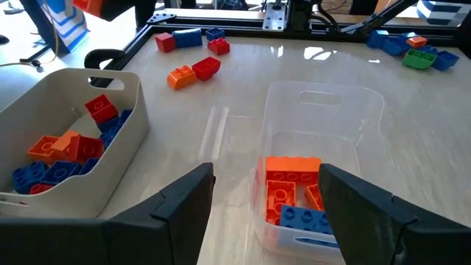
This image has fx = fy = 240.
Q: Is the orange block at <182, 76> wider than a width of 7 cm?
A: No.
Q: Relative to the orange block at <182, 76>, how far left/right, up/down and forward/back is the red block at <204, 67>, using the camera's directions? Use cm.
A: Right: 3.9 cm, up: 2.2 cm and forward: 1.7 cm.
